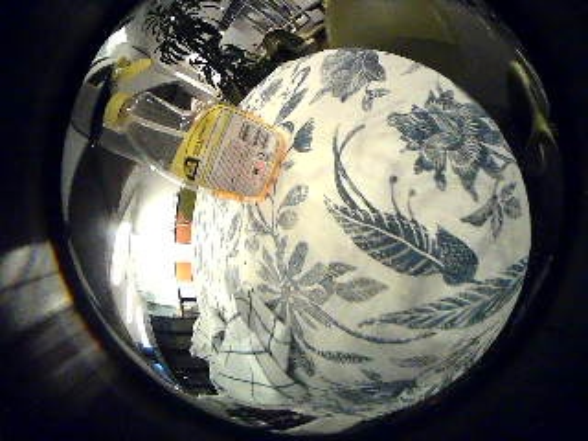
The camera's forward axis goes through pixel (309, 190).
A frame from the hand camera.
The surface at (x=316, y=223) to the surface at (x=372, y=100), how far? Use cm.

11.1 cm

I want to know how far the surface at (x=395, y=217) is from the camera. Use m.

0.072 m

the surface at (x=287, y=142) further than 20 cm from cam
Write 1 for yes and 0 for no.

0

